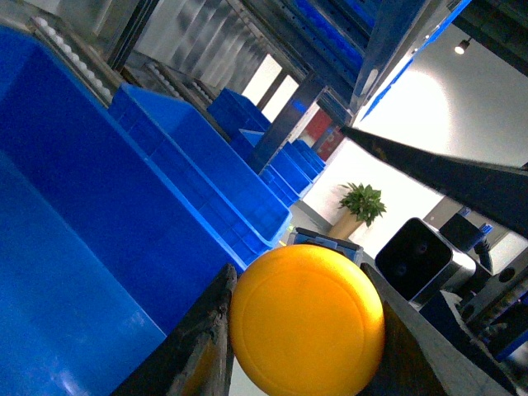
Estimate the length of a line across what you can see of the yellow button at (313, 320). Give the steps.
Real size ≈ 3.8 cm
Edges: (230, 320), (384, 320)
Size in pixels = 384 − 230 = 154 px
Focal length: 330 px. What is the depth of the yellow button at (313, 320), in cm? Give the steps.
Depth = focal length × real size / size in pixels = 330 × 3.8 / 154 = 8.1 cm
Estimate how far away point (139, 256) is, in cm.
48.5
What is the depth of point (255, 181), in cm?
94.3
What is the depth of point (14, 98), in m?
0.485
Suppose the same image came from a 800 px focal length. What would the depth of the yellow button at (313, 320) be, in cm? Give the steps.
Depth = focal length × real size / size in pixels = 800 × 3.8 / 154 = 19.7 cm
